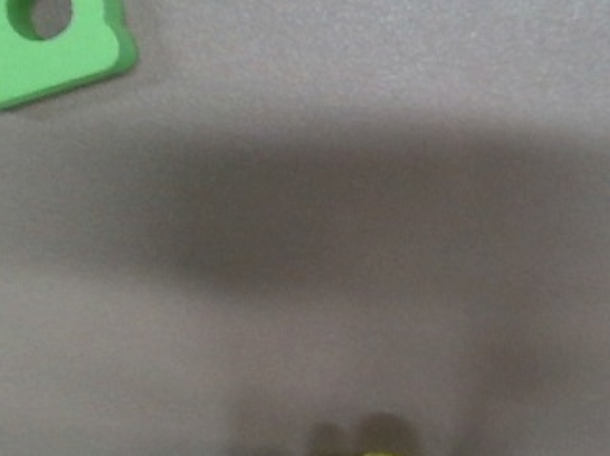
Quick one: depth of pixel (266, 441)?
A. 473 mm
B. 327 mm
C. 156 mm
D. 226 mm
C.
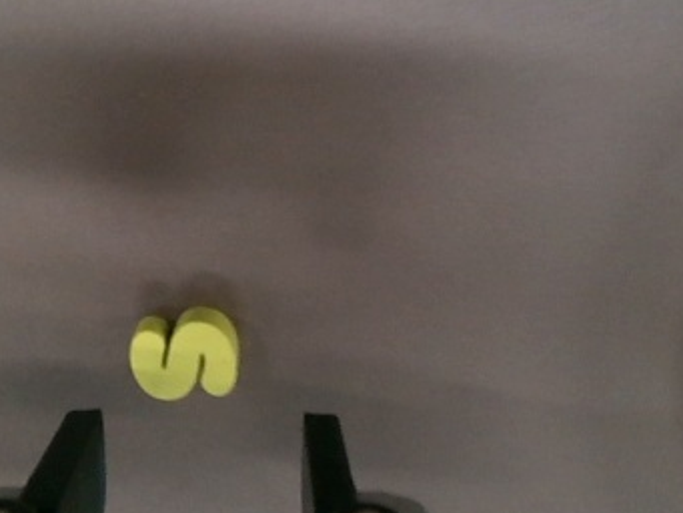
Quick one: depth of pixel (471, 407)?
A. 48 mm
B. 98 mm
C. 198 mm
C.
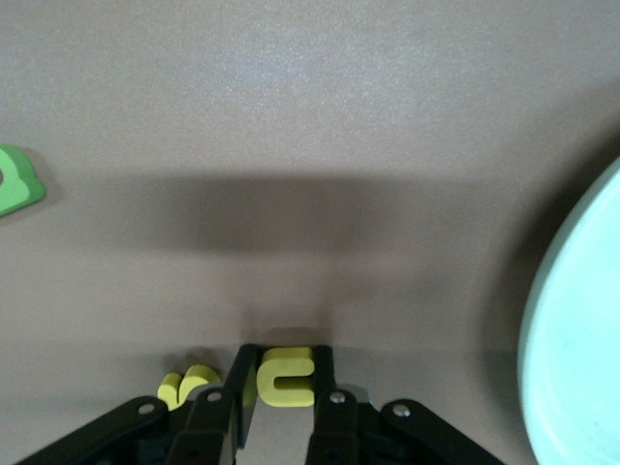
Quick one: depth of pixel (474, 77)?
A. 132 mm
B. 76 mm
A.
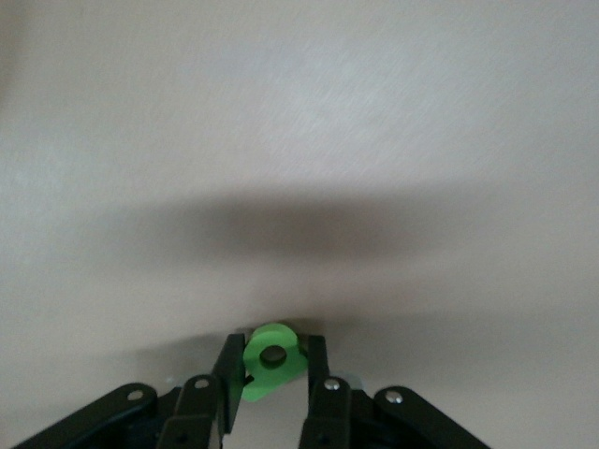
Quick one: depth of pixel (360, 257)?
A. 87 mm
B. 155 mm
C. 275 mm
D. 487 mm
B.
